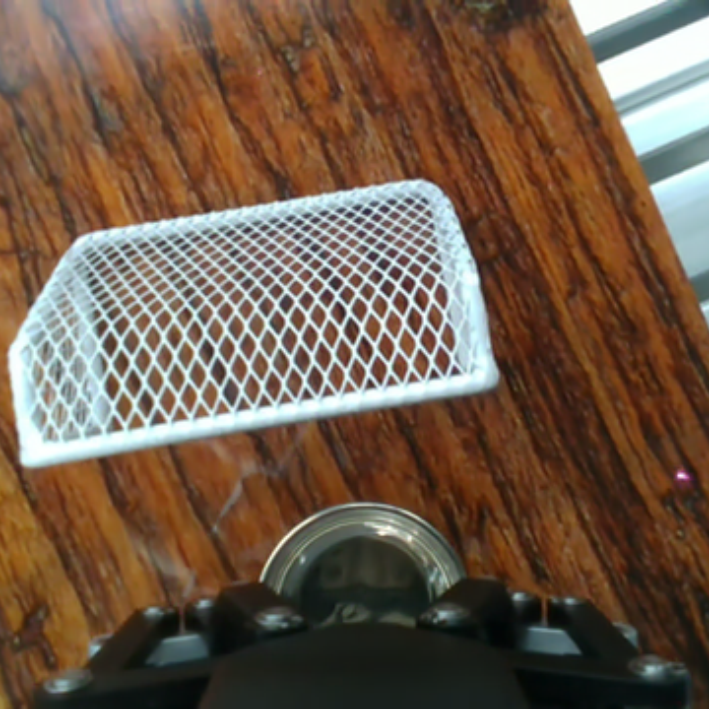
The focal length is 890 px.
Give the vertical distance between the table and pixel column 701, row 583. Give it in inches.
0 inches

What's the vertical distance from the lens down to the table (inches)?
11 inches

